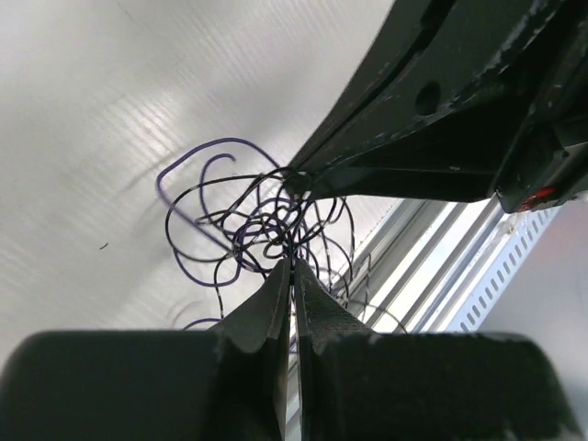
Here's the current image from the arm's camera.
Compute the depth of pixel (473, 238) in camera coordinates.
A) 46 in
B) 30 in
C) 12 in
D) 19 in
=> C)
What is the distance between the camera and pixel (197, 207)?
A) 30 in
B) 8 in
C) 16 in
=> B)
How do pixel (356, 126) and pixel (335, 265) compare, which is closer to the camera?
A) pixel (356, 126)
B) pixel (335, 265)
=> A)
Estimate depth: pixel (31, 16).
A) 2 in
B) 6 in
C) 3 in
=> B)
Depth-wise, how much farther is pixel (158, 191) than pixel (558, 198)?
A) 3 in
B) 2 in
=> A)
